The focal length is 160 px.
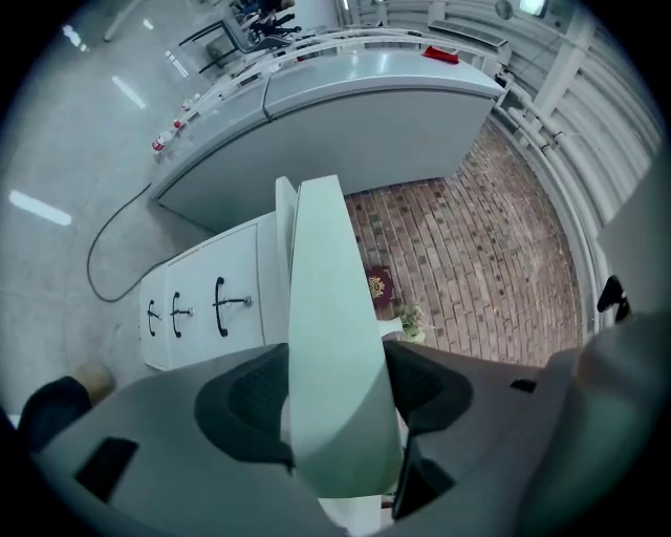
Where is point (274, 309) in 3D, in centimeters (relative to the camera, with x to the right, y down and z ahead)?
(-10.3, 7.6, 25.3)

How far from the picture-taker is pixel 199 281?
309 millimetres

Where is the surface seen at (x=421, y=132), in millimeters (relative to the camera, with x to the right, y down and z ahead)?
(341, -524, 469)

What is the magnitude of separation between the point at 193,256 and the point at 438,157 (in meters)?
1.040

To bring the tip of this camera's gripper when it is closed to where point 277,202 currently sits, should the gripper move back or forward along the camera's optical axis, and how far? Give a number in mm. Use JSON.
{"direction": "forward", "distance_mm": 116}

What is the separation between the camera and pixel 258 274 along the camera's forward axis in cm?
27.6

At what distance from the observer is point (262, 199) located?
0.720m

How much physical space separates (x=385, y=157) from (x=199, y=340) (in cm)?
89.2

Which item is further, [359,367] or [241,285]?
[241,285]

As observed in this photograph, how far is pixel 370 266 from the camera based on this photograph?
2.583ft

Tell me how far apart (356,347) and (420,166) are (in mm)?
891

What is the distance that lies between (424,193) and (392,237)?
0.353 m

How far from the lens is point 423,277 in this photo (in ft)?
2.381

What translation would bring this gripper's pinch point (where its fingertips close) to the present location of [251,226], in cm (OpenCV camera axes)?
(-18.7, -13.7, 19.9)

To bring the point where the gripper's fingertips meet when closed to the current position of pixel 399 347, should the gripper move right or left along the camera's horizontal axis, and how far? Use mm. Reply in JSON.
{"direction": "right", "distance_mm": 28}

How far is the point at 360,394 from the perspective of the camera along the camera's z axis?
7.4 cm

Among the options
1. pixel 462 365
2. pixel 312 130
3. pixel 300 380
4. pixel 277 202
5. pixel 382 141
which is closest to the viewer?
pixel 462 365

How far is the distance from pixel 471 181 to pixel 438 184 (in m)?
0.253

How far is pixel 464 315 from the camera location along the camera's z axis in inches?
25.30

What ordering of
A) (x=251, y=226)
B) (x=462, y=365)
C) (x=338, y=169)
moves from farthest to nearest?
1. (x=338, y=169)
2. (x=251, y=226)
3. (x=462, y=365)

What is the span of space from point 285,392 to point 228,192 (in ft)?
2.662

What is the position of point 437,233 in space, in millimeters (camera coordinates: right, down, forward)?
(546, -171, 754)

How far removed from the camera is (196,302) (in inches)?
11.75

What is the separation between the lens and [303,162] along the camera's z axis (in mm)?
564

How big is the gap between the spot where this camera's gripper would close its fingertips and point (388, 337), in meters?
0.701

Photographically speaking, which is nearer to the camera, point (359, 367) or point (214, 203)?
point (359, 367)
